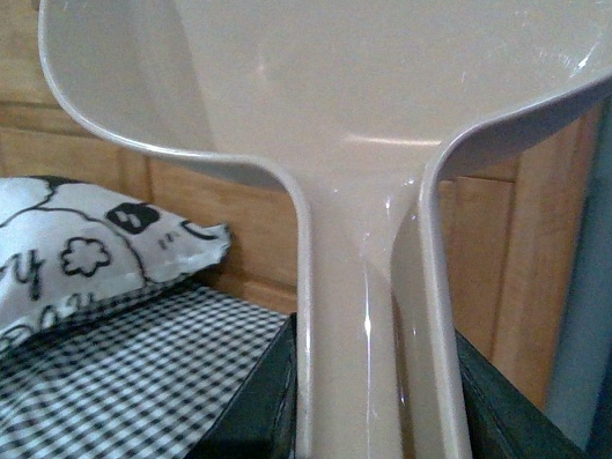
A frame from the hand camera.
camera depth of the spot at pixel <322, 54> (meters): 0.189
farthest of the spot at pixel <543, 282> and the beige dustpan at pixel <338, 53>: spot at pixel <543, 282>
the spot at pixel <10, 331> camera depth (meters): 0.513
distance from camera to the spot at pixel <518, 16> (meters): 0.164
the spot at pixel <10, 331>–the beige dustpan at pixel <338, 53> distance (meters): 0.502
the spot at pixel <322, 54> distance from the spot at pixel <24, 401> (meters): 0.473
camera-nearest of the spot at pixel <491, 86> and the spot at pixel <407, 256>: spot at pixel <407, 256>
